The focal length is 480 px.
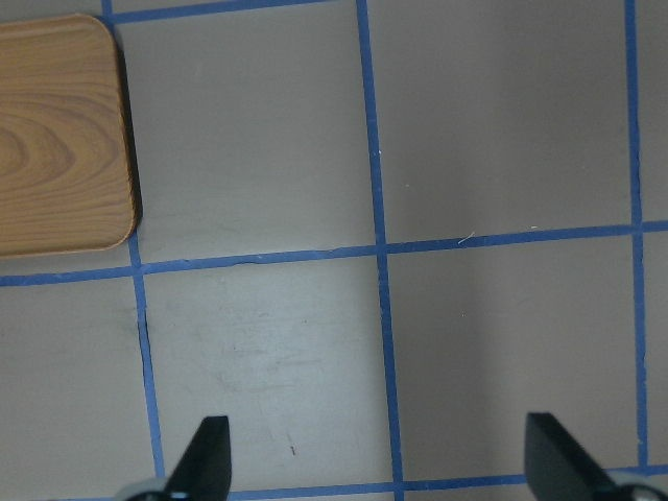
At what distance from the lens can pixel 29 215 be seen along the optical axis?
0.475 m

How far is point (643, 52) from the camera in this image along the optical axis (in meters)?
0.441

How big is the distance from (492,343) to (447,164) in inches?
7.04

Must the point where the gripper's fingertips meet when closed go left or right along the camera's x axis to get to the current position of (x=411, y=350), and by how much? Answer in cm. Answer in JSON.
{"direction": "right", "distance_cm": 6.0}

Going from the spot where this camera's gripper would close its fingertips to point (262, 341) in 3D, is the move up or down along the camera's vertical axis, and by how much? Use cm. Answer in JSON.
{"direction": "down", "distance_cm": 3.3}

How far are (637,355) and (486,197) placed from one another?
8.31 inches

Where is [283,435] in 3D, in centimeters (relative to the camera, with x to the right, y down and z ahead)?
(-5.5, 18.7, 48.5)

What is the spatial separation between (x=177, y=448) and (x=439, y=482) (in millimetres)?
267

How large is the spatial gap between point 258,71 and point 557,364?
40.2 cm

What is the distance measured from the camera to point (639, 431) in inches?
18.48

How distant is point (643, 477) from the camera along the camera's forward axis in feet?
1.552

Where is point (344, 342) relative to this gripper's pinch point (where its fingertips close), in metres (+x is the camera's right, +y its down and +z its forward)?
(-0.006, 0.033, 0.314)

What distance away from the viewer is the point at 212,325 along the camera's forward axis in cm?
47.9

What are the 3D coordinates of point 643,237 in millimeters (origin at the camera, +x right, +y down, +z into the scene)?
(287, -12, 454)

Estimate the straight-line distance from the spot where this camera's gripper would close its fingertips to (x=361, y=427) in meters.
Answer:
0.342

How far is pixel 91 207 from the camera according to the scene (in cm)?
47.1

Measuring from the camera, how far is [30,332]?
0.487 metres

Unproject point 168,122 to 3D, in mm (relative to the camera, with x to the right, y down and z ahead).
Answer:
(-164, -122, 464)

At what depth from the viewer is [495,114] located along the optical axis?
1.478 feet

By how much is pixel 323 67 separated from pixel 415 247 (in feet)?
0.630

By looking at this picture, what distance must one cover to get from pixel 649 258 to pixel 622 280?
32mm

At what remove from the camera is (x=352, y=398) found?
479mm
